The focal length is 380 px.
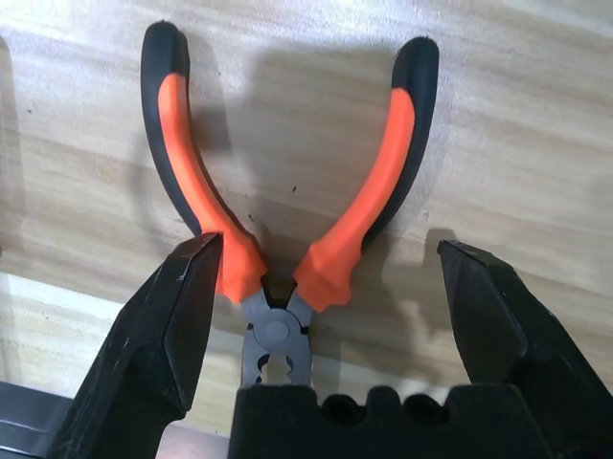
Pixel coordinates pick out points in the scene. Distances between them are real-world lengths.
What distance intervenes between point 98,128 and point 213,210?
5.3 centimetres

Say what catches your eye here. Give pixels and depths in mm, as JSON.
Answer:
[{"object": "pliers", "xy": [329, 263], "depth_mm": 124}]

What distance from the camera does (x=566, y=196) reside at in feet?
0.447

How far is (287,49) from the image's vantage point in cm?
12.2

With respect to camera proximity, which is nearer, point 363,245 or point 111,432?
point 111,432

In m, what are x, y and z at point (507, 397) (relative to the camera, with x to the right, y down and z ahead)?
(0.034, 0.028, 0.063)

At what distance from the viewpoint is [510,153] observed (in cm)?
13.3

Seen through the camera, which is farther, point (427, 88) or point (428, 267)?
point (428, 267)

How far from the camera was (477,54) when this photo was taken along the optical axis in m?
0.123

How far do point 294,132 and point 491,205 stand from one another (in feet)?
0.249

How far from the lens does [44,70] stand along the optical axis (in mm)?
127

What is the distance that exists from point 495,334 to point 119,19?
0.467 feet

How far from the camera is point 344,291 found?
0.130 m

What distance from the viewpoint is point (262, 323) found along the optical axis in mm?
133

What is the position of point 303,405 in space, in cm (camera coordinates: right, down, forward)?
(0.0, 2.8, 6.2)

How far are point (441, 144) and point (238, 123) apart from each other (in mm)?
70

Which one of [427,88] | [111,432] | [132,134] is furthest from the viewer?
[132,134]

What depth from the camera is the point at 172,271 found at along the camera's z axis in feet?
0.312
